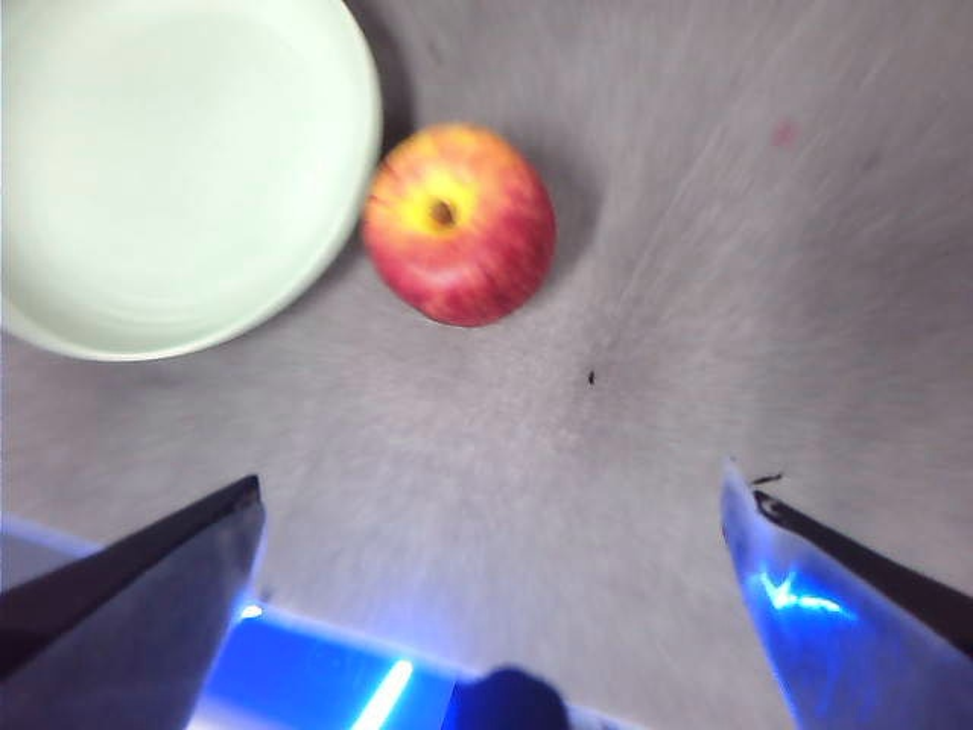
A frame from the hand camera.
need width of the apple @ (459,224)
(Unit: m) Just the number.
0.072
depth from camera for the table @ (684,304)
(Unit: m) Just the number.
0.287
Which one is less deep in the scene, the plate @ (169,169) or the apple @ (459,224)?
apple
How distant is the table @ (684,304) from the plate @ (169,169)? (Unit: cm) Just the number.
23.7
